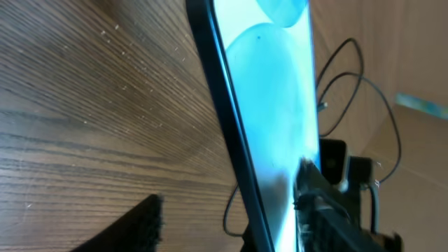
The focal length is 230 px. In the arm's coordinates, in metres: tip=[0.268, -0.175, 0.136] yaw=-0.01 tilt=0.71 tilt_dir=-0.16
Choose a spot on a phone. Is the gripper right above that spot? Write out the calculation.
Phone: pixel (253, 33)
Spot straight below the gripper: (222, 207)
Offset right in the image ≈ 0.014 m
Offset up in the image ≈ 0.066 m
Image right, in the arm's axes = (cos(yaw), sin(yaw)) = (cos(-0.01), sin(-0.01)) = (1.000, -0.010)
Image up, in the arm's axes = (-sin(yaw), cos(yaw)) = (0.010, 1.000)
Move = offset right * image right + offset up * image up = 0.014 * (1.000, -0.010) + 0.066 * (0.010, 1.000) = (0.015, 0.066) m
Goal = tip + move = (0.268, -0.175) + (0.015, 0.066) = (0.283, -0.109) m
Distance to move = sqrt(0.015^2 + 0.066^2) = 0.068 m
Lined up (within 0.02 m)? 0.068 >= 0.02, so no
